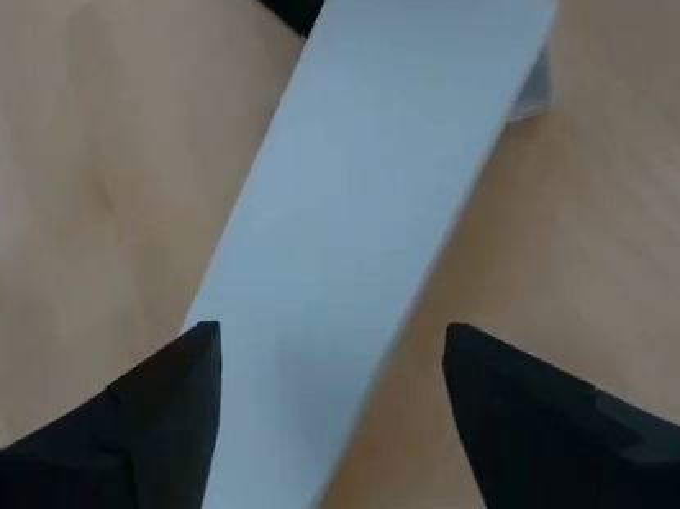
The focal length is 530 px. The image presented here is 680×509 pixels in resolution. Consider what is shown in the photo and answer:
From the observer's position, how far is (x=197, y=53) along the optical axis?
0.218 metres

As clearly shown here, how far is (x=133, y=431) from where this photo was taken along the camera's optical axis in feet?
0.200

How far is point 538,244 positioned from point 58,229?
0.192 m

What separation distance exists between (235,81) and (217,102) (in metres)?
0.011

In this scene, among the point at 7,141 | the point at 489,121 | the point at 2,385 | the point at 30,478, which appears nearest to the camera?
the point at 30,478

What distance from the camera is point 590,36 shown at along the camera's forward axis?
168mm

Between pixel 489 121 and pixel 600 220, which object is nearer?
pixel 489 121

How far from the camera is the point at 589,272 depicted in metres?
0.154

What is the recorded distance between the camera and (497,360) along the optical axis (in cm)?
8.9

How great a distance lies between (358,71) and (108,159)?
0.137m

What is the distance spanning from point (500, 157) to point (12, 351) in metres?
0.211

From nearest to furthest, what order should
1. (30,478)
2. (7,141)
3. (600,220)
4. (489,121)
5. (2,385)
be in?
(30,478) < (489,121) < (600,220) < (2,385) < (7,141)

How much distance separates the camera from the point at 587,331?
15.0cm

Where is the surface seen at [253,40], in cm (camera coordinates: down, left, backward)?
(-8.5, 3.5, -20.9)

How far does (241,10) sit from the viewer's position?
0.214m

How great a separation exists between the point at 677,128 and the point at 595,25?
0.040 meters

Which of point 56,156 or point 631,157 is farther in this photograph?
point 56,156

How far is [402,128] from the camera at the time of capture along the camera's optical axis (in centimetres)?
13.0

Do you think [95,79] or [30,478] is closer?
[30,478]

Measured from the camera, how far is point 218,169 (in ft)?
0.664

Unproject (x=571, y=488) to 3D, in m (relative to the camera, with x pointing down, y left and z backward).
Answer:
(0.029, -0.028, -0.070)

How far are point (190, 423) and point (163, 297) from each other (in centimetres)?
12.9

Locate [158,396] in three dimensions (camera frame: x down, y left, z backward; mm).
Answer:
(19, 25, -70)
